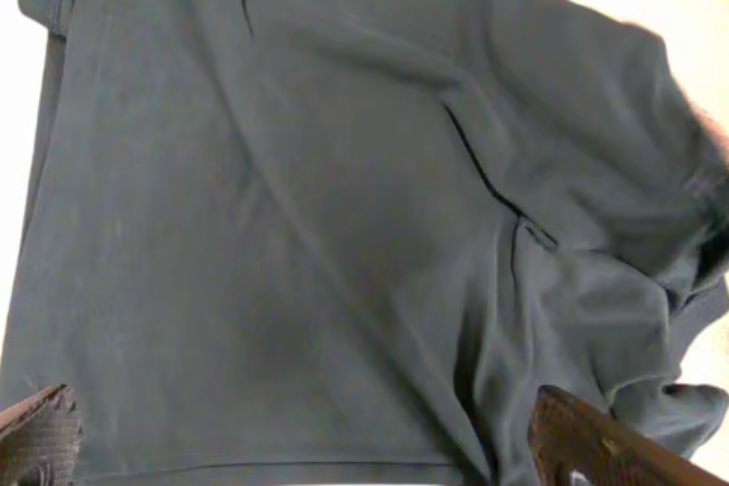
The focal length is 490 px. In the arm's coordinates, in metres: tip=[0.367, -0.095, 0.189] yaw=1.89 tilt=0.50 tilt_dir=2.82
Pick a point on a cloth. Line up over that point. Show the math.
Cloth: pixel (373, 228)
Where the gripper would land: (198, 272)
Error right in the image ≈ 0.111 m
Error up in the image ≈ 0.026 m
Image right, in the arm's axes = (cos(yaw), sin(yaw)) = (cos(1.89), sin(1.89)) = (-0.314, 0.949)
Image up, in the arm's axes = (-sin(yaw), cos(yaw)) = (-0.949, -0.314)
Move = error right × image right + error up × image up = 0.111 × (-0.314, 0.949) + 0.026 × (-0.949, -0.314) = (-0.060, 0.097) m
New position = tip + move = (0.367, -0.095) + (-0.060, 0.097) = (0.307, 0.002) m
Length of the move = √((-0.060)² + 0.097²) = 0.114 m
Lined up before the move (within 0.02 m)? 0.114 ≥ 0.02, so no
